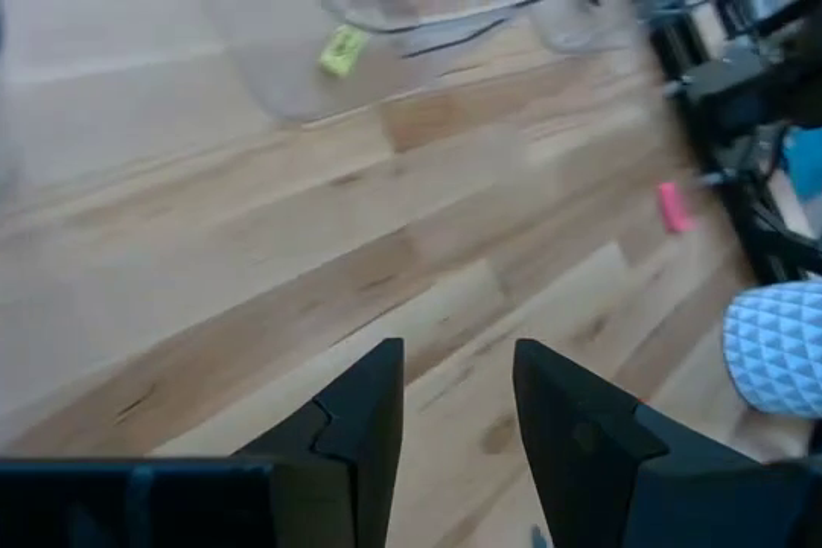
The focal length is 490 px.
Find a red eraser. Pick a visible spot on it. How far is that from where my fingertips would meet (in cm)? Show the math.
Where the fingertips would meet: at (468, 364), depth ≈ 11.0 cm
Red eraser: at (678, 218), depth ≈ 49.2 cm
Forward = object depth − fingertip depth = 49.2 − 11.0 = 38.2 cm
Right of the fingertips ≈ 24.7 cm
Down from the fingertips ≈ -7.9 cm
Straight-line distance = √(forward² + right² + down²) = √(38.2² + 24.7² + (-7.9)²) = 46.2 cm
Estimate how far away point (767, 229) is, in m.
0.534
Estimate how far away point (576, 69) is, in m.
0.455
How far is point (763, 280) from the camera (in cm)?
55.6
